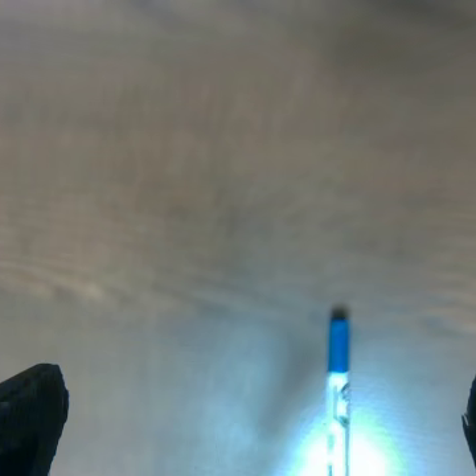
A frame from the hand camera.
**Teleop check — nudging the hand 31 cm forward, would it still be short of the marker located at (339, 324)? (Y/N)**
N

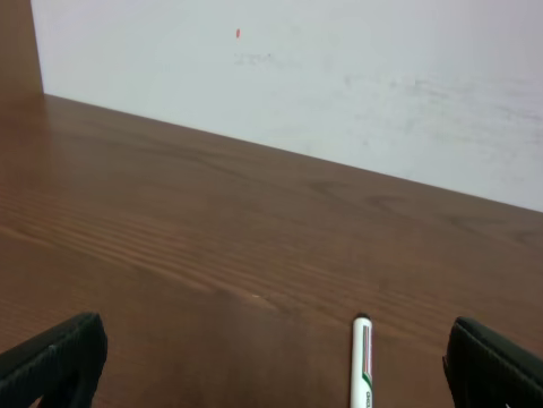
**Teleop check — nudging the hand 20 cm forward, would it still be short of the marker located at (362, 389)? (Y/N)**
N

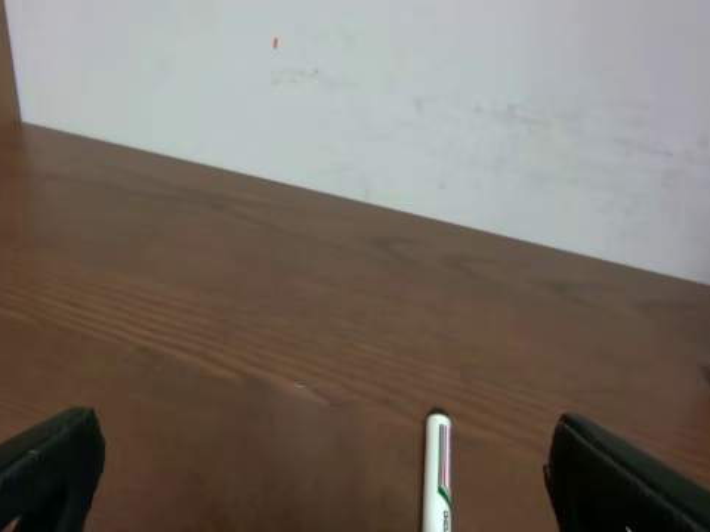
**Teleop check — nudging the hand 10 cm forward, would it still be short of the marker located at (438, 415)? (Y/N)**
Y

